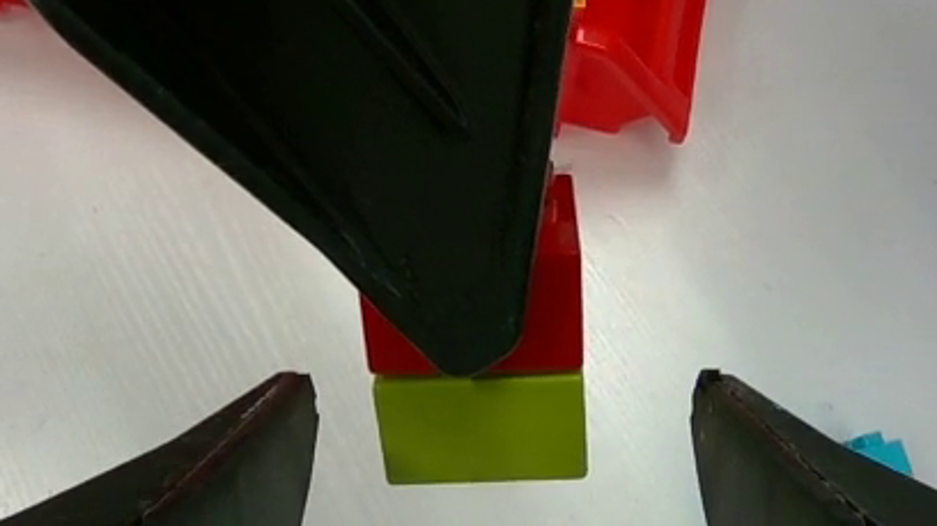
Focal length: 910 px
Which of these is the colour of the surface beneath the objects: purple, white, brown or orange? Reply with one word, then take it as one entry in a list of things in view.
White

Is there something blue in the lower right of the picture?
Yes, there is.

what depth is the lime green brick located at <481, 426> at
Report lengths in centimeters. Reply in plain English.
In this image, the depth of the lime green brick located at <481, 426> is roughly 13.5 cm.

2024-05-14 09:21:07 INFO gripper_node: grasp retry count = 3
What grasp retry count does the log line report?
3 retries

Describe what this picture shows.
Dark gripper parts frame a red block and a green block on a pale surface, with a red plastic object at the top and a small blue piece at the lower right.

